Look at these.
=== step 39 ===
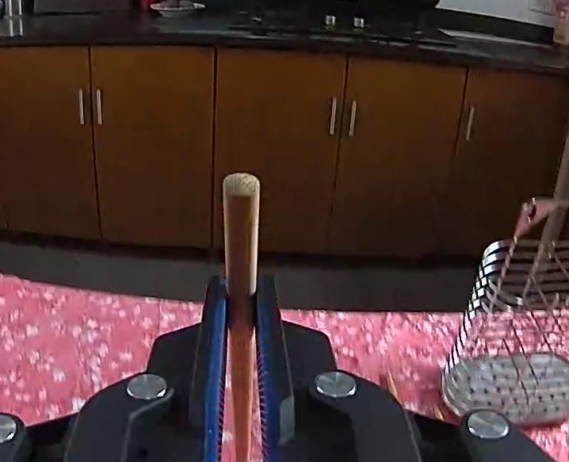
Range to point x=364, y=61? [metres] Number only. 1.32
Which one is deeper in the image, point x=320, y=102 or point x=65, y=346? point x=320, y=102
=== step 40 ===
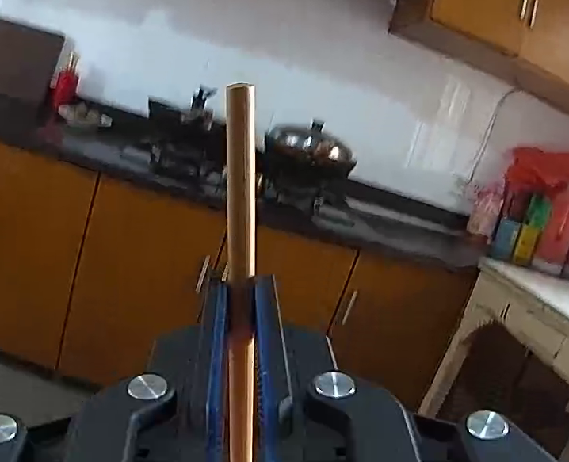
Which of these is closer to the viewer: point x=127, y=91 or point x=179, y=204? point x=179, y=204
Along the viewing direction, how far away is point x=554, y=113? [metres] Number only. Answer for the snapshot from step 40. 1.98
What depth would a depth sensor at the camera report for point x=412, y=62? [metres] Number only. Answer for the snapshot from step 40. 1.83
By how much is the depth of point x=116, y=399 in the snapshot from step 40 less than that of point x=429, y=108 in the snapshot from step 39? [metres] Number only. 1.31
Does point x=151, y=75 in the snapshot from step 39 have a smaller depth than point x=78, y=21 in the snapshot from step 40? Yes
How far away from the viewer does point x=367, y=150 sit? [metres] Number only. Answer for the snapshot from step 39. 1.45
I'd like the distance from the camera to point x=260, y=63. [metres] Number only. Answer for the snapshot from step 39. 1.31
